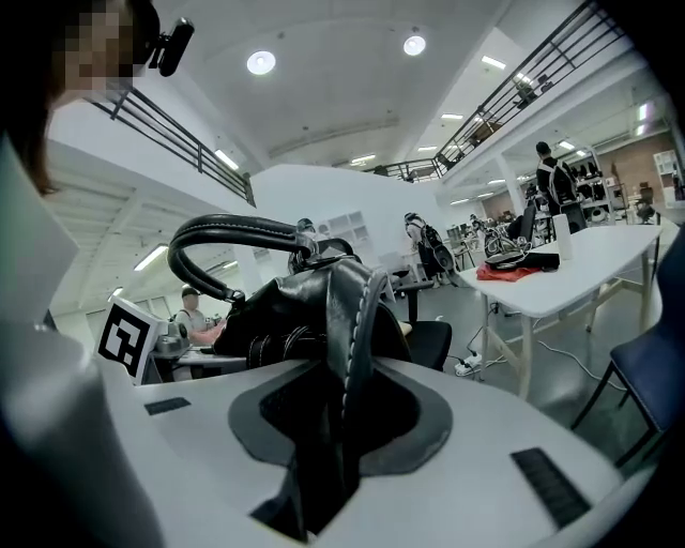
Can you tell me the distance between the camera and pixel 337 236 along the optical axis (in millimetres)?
3048

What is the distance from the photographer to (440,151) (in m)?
4.348

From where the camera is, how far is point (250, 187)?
318.2 centimetres

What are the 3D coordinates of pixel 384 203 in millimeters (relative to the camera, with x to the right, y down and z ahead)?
(856, -1487, 3183)

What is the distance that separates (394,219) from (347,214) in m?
0.996

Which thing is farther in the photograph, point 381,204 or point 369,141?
point 369,141

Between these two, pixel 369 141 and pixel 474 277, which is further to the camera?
pixel 369 141

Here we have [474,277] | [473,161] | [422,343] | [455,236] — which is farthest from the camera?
[455,236]

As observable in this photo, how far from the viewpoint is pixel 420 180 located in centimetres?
501.4

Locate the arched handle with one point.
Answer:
(230,230)

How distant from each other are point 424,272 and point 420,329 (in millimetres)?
2402

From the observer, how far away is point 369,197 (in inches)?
124.27

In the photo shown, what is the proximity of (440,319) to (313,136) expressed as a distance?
7.127m

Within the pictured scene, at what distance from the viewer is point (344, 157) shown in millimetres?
6662

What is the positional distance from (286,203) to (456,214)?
689.0 cm

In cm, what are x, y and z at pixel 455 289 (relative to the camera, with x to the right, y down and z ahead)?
(183.7, 24.9, 235.2)

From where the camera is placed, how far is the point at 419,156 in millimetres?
6630

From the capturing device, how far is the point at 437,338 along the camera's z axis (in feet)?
2.255
